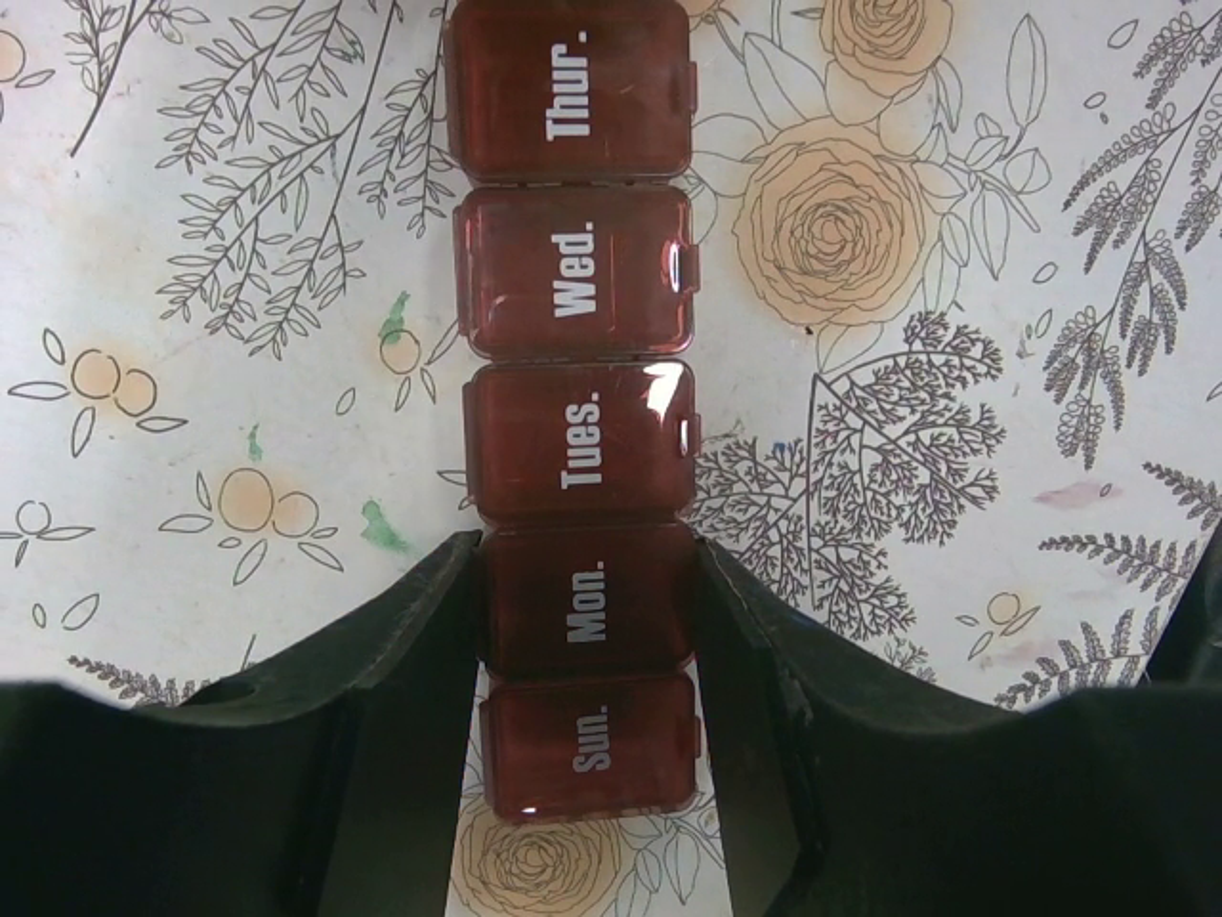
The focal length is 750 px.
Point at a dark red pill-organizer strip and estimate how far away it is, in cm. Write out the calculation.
Location: (569, 90)
Edge pixels: (464, 411), (693, 406)
Span in the image = sqrt((693 - 464)^2 + (411 - 406)^2) = 229 px
Real span: about 3.9 cm
Distance from the camera = focal length * real span / span in the image = 750 * 3.9 / 229 = 12.8 cm
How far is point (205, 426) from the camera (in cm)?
14.5
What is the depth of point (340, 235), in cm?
14.2
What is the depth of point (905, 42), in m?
0.144
